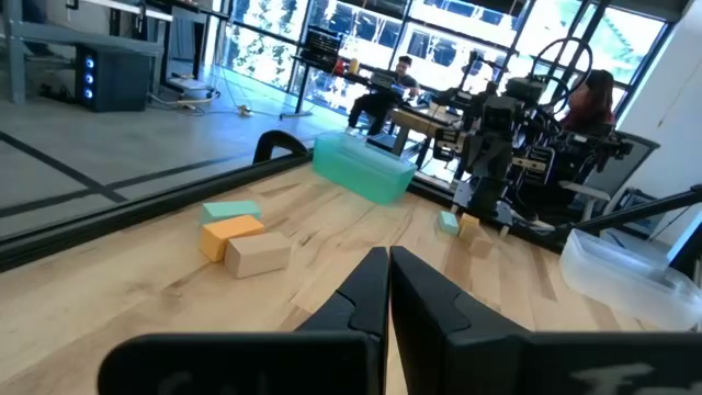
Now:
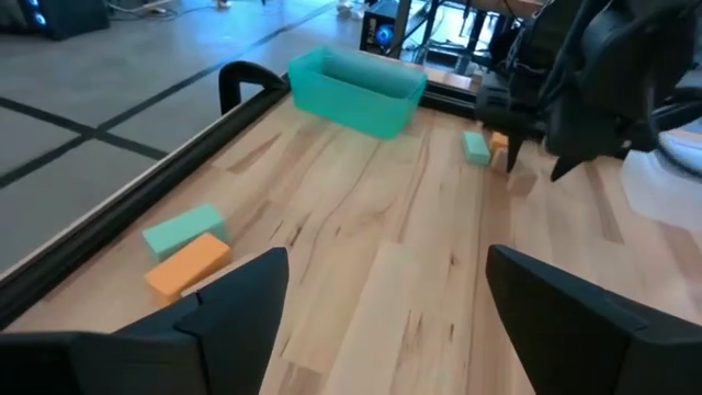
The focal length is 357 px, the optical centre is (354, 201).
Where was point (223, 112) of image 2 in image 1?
[256, 161]
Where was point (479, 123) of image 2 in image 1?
[453, 211]
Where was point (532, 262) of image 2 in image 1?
on the gripper
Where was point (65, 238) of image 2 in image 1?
[144, 198]
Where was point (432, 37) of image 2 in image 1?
[422, 170]
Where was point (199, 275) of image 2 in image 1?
[241, 235]
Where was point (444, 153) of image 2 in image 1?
[424, 221]
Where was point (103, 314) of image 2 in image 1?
[163, 248]
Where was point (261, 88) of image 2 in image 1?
[290, 152]
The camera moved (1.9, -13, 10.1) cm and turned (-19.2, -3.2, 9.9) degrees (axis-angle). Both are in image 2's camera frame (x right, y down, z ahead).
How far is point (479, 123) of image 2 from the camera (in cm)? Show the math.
Same point in image 1: (453, 211)
Lens distortion: small
With the camera's turn undone = (453, 211) rotated by (19.2, 3.2, -9.9) degrees = (471, 67)
Parallax in y = 67 - 123 = -56 px
Pixels from centre = 67 - 201 = -134 px
Depth = (focal length * move down - pixels from centre * move ahead) / parallax = (357 * (-13) - (-134) * 10.1) / (-56) = (-4641 - (-1353.4)) / (-56) = -3287.6 / (-56) = 58.7 cm
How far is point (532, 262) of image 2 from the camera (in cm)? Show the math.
Same point in image 1: it moves with the camera, so can't triangulate
Estimated depth ~ 9.0 cm
